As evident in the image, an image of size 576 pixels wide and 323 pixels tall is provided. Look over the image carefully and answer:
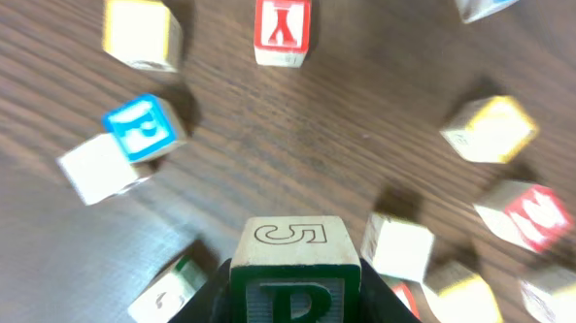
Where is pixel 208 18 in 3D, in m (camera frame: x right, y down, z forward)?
(-0.051, -0.092, 0.204)

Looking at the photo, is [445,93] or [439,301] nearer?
[439,301]

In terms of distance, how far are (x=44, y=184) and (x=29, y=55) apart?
3.20 inches

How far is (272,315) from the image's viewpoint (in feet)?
0.235

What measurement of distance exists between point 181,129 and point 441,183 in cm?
17.8

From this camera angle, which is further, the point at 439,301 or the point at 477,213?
the point at 477,213

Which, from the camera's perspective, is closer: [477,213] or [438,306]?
[438,306]

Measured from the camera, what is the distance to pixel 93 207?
203 mm

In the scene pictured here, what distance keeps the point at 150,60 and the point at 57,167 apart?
9.5 cm

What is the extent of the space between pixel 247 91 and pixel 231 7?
5.5 centimetres

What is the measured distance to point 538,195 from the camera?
7.49 inches

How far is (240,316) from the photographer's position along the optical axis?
0.072 m

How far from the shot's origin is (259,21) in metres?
0.176

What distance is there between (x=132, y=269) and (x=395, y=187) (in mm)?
184

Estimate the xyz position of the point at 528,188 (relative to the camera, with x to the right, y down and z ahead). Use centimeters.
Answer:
(15.0, 1.7, 19.3)

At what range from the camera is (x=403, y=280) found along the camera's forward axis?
190 millimetres

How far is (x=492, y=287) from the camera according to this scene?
0.731 feet

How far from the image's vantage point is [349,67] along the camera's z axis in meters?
0.211

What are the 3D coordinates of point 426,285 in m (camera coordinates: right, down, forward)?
(0.093, 0.083, 0.208)

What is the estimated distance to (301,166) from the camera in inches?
8.30

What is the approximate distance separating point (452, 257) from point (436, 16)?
16.7 cm
